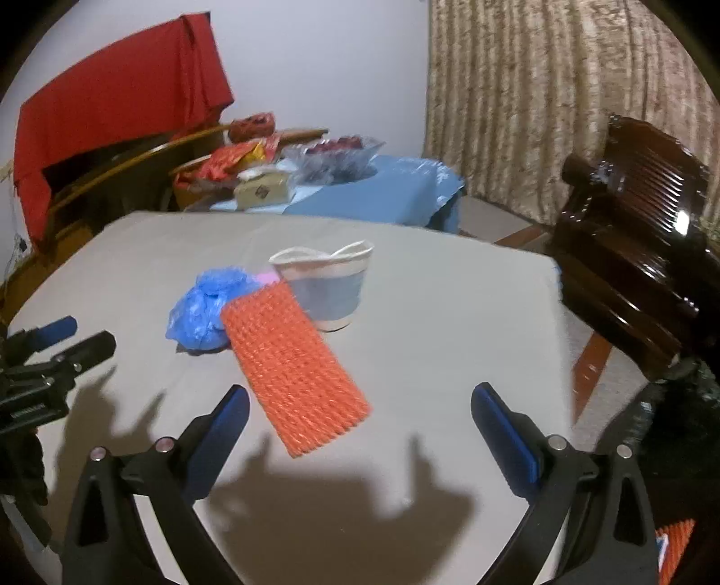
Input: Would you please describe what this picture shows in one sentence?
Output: Robot gripper jaws reach over a pale table holding an orange textured piece of material, a crumpled blue plastic bag and a paper-like cup, with a cluttered side table and patterned curtains behind.
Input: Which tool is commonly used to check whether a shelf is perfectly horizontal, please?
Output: A spirit level
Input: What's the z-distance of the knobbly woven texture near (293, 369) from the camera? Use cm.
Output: around 19.0 cm
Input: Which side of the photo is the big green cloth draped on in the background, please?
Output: The left, but it's red, not green.
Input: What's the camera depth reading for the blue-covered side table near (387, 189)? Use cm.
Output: around 57.3 cm
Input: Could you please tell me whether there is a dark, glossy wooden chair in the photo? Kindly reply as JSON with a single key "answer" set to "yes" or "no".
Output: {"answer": "yes"}
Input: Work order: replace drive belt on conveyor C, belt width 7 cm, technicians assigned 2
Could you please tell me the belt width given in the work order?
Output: 7 cm
